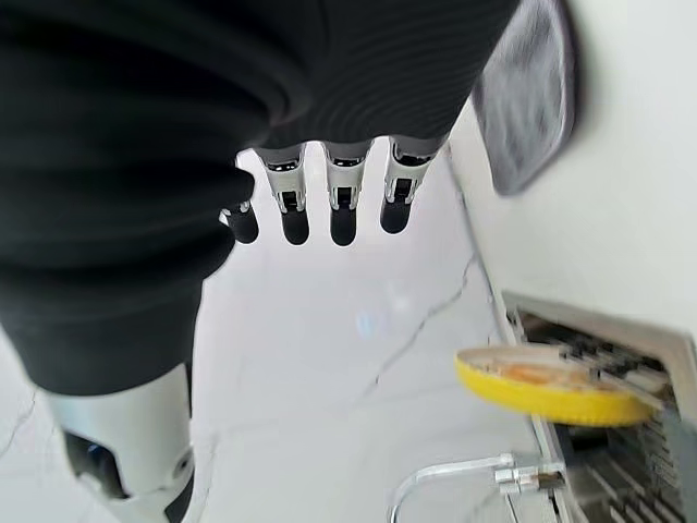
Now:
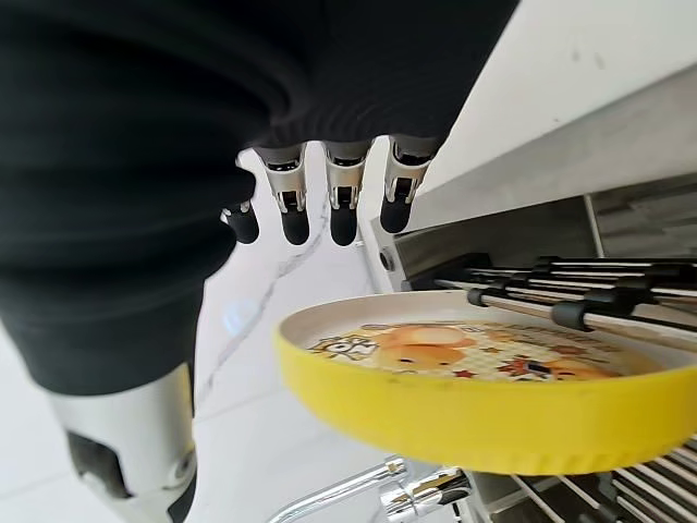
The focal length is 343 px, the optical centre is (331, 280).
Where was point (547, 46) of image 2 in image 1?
[567, 235]
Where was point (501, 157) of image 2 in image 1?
[556, 268]
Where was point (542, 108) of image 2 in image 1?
[567, 257]
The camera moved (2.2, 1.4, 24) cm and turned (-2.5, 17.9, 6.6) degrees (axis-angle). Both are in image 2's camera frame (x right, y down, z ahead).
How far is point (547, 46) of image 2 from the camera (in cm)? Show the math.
Same point in image 1: (567, 235)
Lens distortion: small
Corrected for the turn = (567, 235) rotated by (2.5, -17.9, -6.6) degrees = (428, 209)
Parallax in y = 209 - 46 = 163 px
Pixels from centre = 209 - 280 = -71 px
Depth = (focal length * move down - pixels from centre * move ahead) / parallax = (343 * 1.4 - (-71) * 24) / 163 = (480.2 - (-1704)) / 163 = 2184.2 / 163 = 13.4 cm
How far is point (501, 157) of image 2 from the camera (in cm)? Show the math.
Same point in image 1: (556, 268)
Lens distortion: small
Corrected for the turn = (556, 268) rotated by (2.5, -17.9, -6.6) degrees = (423, 239)
Parallax in y = 239 - 157 = 82 px
Pixels from centre = 239 - 280 = -41 px
Depth = (focal length * move down - pixels from centre * move ahead) / parallax = (343 * 1.4 - (-41) * 24) / 82 = (480.2 - (-984)) / 82 = 1464.2 / 82 = 17.9 cm
